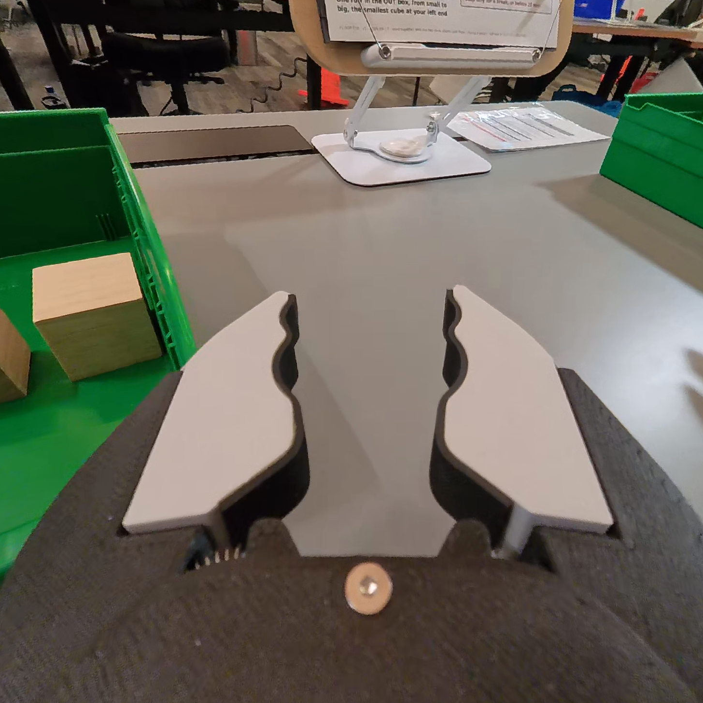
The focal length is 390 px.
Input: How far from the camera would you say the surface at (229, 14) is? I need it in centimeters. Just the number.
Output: 143.8
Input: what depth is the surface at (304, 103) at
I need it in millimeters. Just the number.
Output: 2869
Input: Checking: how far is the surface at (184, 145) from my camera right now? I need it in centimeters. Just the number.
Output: 50.3
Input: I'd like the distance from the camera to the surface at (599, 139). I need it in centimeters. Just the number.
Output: 64.8
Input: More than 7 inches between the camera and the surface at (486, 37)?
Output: yes
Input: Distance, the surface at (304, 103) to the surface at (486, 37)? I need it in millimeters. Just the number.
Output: 2983
